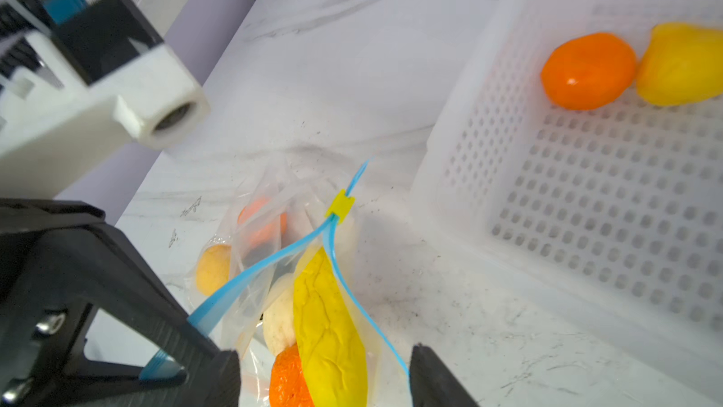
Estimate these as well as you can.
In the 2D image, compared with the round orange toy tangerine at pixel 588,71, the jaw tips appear lower.
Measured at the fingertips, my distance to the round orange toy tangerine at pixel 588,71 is 29.8 centimeters.
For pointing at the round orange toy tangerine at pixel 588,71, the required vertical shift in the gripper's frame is up.
